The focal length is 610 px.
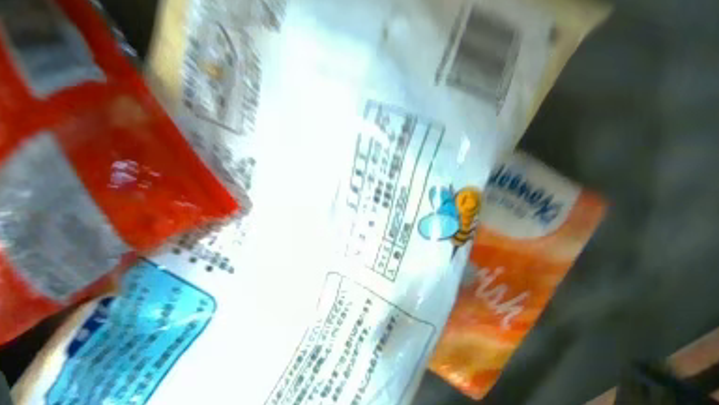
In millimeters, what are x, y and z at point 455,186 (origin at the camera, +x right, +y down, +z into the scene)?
(28, -5, 180)

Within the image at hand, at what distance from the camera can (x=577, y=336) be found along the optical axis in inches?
8.66

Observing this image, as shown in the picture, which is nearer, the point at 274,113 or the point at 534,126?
the point at 274,113

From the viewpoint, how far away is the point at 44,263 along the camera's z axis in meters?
0.171

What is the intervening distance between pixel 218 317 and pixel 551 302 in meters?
0.115

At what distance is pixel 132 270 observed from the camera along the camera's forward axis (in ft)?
0.595

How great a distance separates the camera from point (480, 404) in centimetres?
22.1

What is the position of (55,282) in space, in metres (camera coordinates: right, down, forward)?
(-0.089, 0.023, 0.171)

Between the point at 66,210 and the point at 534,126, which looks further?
the point at 534,126

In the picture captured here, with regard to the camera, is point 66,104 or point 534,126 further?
point 534,126

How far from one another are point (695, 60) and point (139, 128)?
0.601ft

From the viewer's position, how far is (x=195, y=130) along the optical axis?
18.3 centimetres

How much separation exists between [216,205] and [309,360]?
0.056 metres

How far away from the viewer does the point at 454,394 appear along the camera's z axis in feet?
0.728

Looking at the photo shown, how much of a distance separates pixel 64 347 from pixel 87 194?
0.164 feet

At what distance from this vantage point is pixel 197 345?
0.187 metres

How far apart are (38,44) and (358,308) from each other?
0.127 metres

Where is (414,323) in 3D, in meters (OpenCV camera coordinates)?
(0.016, 0.036, 0.187)

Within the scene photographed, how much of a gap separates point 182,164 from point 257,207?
2.6 centimetres

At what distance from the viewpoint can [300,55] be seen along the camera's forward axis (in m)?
0.179

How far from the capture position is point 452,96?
0.177 m
